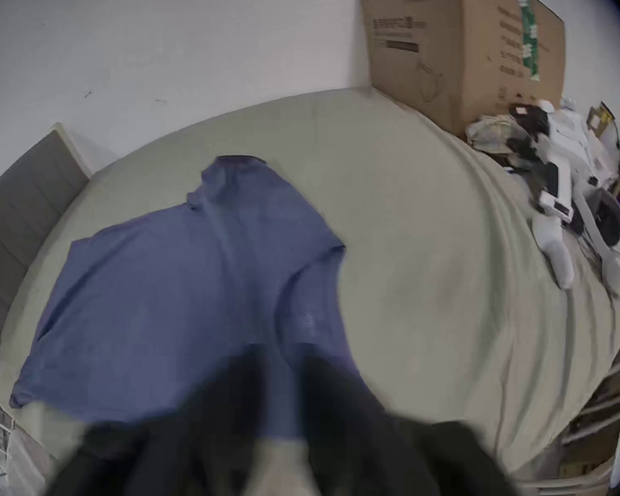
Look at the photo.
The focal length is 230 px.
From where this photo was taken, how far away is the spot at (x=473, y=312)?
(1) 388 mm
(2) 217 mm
2
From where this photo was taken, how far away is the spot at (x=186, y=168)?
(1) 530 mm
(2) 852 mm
1
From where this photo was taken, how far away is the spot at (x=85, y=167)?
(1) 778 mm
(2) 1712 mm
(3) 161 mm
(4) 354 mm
1
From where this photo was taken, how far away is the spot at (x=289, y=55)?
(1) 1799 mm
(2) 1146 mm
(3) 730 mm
3
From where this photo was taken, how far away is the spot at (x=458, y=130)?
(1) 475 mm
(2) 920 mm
1
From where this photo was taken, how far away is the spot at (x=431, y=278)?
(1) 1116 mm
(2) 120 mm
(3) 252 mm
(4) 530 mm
3
